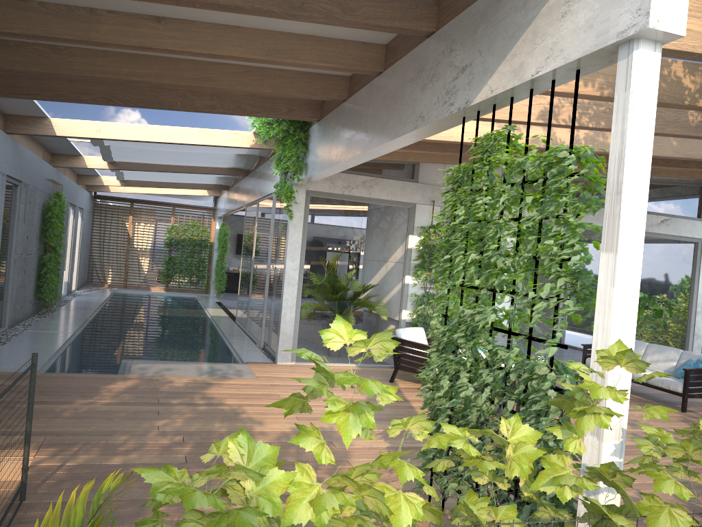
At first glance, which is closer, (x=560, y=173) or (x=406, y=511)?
(x=406, y=511)

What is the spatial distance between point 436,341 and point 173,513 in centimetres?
200

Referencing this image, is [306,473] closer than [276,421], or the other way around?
[306,473]

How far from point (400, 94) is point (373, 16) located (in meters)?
0.83

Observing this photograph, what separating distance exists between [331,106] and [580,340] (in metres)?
6.42

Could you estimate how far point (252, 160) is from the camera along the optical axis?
42.2ft

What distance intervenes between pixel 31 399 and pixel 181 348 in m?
6.59

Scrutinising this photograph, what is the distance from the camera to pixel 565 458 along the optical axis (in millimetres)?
2031

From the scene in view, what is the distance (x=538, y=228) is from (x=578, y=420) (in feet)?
4.99

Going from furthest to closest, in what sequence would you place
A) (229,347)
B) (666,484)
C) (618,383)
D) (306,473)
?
(229,347)
(618,383)
(666,484)
(306,473)

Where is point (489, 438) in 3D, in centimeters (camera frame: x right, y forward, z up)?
(77, 338, -97)

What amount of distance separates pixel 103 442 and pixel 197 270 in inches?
676

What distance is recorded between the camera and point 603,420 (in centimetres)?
189

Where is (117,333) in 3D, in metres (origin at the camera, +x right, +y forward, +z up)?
(-4.32, 11.25, -1.30)

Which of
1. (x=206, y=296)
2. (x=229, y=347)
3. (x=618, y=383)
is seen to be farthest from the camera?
(x=206, y=296)

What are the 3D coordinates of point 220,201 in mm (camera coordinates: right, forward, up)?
(-4385, 20415, 2083)

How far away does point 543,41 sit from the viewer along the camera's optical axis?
3.18 metres

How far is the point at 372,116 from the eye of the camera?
5776 mm

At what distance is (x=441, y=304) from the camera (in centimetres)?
413

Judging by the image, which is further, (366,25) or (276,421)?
(276,421)

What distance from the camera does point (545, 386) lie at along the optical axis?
9.79 ft

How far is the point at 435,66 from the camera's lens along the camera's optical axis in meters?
4.47

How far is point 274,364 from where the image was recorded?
29.9ft
